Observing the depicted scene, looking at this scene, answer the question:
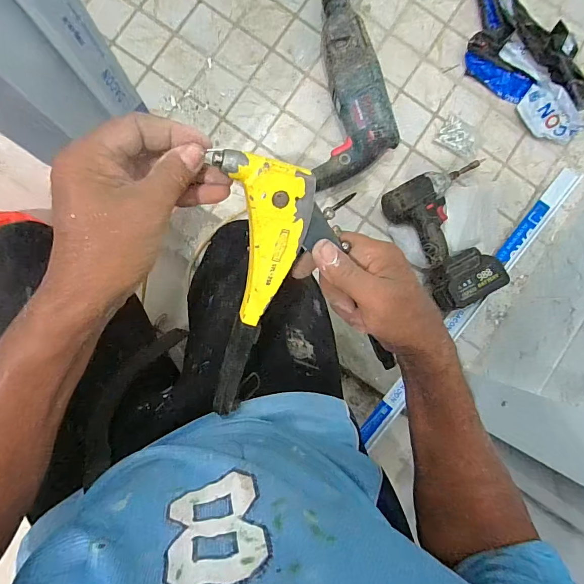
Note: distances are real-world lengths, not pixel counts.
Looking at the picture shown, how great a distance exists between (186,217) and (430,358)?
0.508 m

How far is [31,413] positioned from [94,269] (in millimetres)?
109

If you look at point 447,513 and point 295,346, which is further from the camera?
point 295,346

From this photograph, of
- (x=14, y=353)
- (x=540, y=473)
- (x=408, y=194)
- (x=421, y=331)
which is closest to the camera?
(x=14, y=353)

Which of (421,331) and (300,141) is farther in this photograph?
(300,141)

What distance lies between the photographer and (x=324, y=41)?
28.70 inches

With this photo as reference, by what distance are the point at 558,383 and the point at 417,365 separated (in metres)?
0.346

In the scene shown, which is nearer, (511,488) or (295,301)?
(511,488)

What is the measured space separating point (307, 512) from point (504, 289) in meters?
0.695

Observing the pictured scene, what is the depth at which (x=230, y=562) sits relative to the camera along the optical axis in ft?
0.699

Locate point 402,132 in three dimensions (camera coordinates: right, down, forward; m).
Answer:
(0.217, -0.313, 0.767)

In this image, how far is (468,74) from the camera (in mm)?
777

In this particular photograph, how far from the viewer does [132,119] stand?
254mm

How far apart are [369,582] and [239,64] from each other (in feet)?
2.655

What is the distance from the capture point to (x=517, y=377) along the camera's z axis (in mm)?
641

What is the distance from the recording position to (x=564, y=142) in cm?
76.9

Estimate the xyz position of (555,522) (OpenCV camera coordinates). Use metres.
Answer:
(0.298, 0.260, 0.442)

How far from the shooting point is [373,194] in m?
0.757

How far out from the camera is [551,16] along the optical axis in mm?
780

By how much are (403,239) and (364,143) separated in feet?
0.623

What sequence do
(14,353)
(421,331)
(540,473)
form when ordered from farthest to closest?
(540,473) → (421,331) → (14,353)

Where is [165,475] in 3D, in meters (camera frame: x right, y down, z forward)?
(-0.099, 0.144, 0.307)

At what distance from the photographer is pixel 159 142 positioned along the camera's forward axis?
0.270 meters
